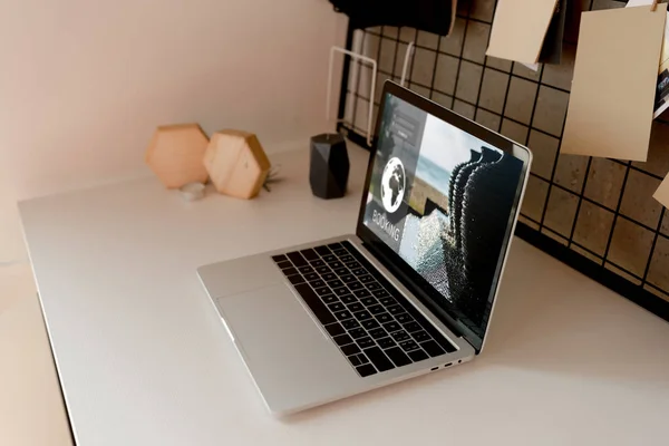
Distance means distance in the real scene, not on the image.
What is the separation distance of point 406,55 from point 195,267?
0.59m

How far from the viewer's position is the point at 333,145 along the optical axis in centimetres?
119

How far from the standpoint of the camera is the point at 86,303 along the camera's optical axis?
89 centimetres

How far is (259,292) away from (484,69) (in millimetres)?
545

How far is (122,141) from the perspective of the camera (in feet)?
4.08

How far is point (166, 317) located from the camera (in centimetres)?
87

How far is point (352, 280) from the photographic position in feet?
3.07

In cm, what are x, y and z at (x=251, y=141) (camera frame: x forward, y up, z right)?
(120, 15, -15)

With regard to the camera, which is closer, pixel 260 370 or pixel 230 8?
pixel 260 370

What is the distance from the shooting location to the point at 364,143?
145 centimetres

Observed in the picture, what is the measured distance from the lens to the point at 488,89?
1.12 meters

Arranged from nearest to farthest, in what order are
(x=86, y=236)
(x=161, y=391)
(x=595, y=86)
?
(x=161, y=391)
(x=595, y=86)
(x=86, y=236)

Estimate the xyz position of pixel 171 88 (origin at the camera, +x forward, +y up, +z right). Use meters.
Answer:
(1.25, 0.25, -0.31)

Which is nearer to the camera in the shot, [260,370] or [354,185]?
[260,370]

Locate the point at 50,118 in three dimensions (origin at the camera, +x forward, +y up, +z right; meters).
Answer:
(1.16, 0.18, -0.50)

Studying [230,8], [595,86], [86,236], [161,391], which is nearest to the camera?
[161,391]

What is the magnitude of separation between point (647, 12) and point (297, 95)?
0.76m

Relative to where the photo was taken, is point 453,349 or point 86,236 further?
point 86,236

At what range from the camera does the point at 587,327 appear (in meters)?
0.90

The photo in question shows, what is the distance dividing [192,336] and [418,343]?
11.2 inches

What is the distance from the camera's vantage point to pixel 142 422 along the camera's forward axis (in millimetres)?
703

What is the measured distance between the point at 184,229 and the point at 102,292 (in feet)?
0.70

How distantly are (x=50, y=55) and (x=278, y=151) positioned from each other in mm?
488
